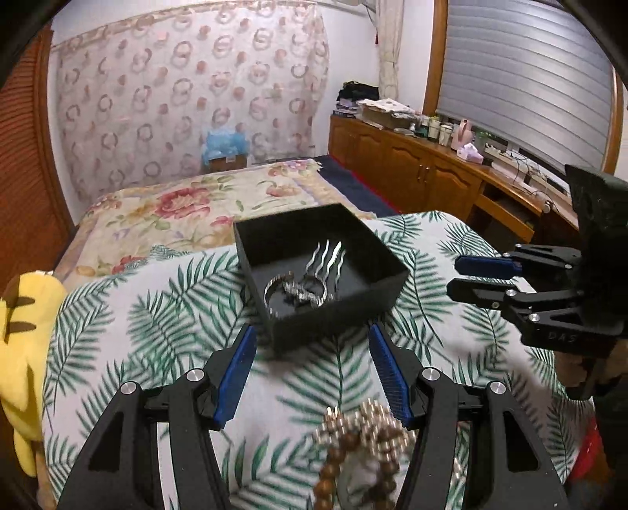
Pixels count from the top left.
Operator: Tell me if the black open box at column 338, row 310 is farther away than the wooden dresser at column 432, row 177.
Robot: No
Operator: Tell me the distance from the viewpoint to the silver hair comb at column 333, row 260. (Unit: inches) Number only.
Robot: 10.8
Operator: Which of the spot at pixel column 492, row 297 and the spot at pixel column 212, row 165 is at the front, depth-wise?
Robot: spot at pixel column 492, row 297
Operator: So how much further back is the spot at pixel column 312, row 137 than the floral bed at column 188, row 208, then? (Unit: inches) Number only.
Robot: 42.3
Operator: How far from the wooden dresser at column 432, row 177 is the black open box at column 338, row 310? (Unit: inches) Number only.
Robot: 55.4
